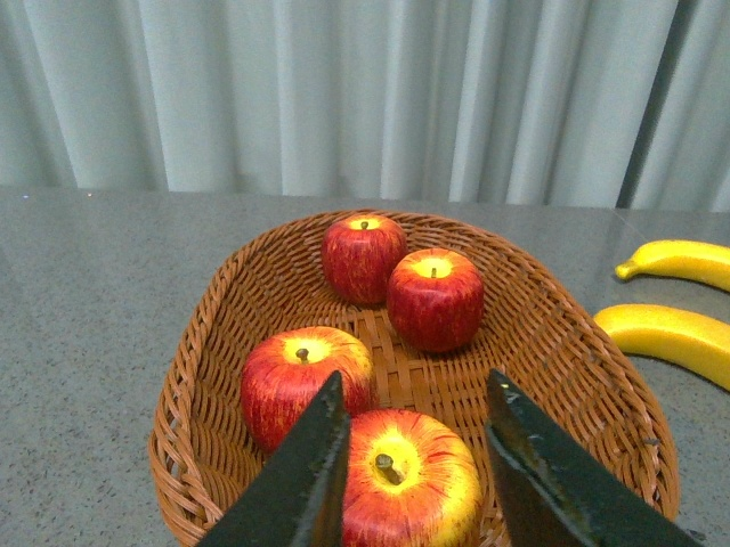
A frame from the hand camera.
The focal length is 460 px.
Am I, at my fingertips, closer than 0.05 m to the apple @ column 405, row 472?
No
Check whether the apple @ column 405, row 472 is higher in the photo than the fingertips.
No
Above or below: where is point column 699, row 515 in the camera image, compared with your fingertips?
Below
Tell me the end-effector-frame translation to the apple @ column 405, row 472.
0.007 m to the right / 0.081 m down / 0.036 m forward
